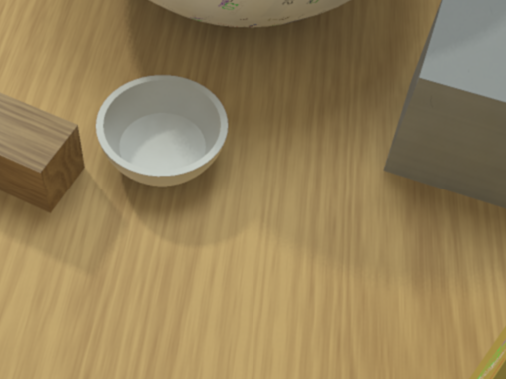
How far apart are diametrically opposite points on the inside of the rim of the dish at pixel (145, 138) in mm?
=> 46
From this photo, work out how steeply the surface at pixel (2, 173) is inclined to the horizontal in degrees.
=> 90
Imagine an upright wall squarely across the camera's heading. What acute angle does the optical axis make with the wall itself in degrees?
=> 35
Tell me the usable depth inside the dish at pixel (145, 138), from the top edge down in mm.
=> 14
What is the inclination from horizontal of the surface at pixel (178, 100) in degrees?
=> 65
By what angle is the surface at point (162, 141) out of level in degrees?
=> 0
